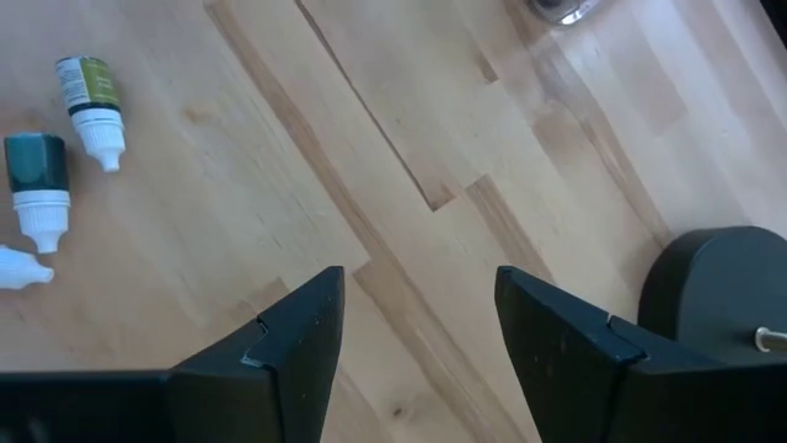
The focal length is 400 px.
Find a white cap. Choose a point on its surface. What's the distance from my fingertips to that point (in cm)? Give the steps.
Where the fingertips would meet: pixel (431, 289), depth ≈ 10.9 cm
White cap: pixel (39, 204), depth ≈ 15.7 cm
Forward = object depth - fingertip depth = 15.7 - 10.9 = 4.8 cm
Right of the fingertips ≈ -15.1 cm
Down from the fingertips ≈ -2.5 cm
Straight-line distance = √(forward² + right² + down²) = √(4.8² + (-15.1)² + (-2.5)²) = 16.0 cm
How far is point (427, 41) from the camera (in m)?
0.237
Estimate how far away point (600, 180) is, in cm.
26.5
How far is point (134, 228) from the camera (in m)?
0.181
